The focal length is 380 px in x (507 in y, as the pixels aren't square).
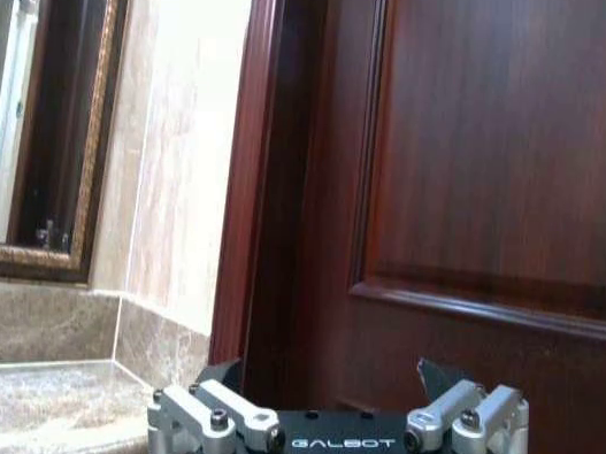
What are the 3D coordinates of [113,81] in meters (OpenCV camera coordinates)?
(-0.420, -0.242, 0.843)

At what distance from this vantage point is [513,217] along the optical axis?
44.7 centimetres

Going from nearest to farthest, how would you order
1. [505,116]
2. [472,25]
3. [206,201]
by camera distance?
[505,116], [472,25], [206,201]

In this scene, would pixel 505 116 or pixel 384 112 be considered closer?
pixel 505 116

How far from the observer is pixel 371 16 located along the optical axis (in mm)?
631

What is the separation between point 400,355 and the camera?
0.515m

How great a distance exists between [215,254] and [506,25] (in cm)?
51.7

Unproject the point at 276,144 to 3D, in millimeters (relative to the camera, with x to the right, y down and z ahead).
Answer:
(-44, -104, 631)

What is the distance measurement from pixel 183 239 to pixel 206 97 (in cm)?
22.2

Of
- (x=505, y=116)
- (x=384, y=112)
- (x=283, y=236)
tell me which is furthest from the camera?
(x=283, y=236)

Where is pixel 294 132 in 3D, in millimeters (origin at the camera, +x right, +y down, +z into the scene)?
(-14, -124, 659)

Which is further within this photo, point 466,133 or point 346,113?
point 346,113

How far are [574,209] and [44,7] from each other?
1.941 m

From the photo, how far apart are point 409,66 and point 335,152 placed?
0.156 m

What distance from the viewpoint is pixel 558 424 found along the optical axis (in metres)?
0.388

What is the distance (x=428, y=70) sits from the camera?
0.548m

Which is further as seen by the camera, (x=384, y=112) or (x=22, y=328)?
(x=22, y=328)

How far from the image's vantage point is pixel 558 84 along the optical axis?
43.5 cm

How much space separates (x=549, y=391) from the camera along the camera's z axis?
39.7 centimetres

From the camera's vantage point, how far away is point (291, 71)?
2.137ft

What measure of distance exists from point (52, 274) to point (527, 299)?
2.762 feet

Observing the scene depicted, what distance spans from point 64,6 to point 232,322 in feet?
5.147

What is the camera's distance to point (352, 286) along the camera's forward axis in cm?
58.3
